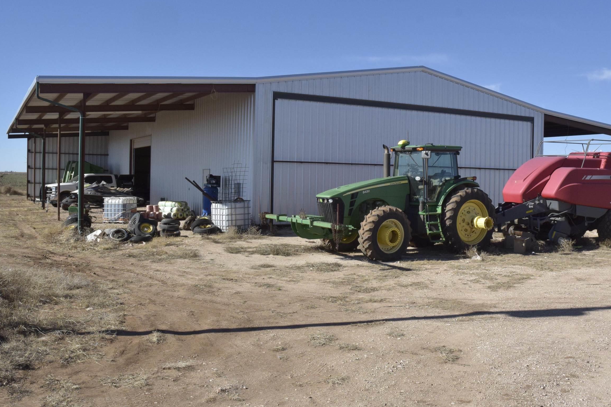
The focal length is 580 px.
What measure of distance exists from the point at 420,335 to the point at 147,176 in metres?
27.8

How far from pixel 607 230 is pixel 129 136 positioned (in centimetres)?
2503

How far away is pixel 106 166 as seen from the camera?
37.1 metres

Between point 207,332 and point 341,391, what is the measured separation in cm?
230

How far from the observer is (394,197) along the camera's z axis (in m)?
12.2

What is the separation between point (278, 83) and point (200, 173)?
5961 millimetres

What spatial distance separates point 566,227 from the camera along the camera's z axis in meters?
13.6

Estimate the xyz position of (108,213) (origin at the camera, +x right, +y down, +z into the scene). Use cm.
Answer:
(-660, 32, 1974)

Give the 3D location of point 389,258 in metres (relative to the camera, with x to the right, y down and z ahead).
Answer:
(1.65, 1.08, 11.50)

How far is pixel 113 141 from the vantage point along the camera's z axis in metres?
35.6

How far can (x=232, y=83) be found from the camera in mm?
17165

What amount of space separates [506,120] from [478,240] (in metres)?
11.3

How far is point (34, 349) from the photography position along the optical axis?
5765mm

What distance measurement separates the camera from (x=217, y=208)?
56.1ft

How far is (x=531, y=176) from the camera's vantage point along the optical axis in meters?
14.0

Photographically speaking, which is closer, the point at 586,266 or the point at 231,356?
the point at 231,356

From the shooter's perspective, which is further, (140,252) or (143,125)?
(143,125)

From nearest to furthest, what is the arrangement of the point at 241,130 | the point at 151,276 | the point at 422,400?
the point at 422,400 < the point at 151,276 < the point at 241,130

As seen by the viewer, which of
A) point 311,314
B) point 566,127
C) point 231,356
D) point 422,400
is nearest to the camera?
point 422,400

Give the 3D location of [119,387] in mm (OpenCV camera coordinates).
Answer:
(-1543, 1526, 4918)

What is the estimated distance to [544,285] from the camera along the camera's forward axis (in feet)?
30.6

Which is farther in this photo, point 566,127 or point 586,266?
point 566,127

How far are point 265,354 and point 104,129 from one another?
29577 mm
